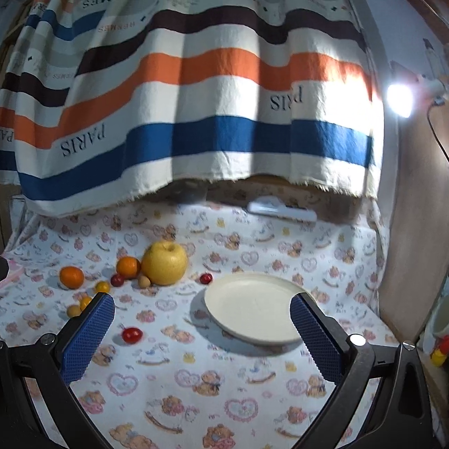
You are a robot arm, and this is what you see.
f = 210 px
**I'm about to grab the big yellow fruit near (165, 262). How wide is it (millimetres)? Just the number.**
82

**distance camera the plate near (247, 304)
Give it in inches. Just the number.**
13.6

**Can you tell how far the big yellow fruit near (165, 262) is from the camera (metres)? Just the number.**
0.373

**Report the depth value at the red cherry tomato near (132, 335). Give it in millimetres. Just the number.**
242

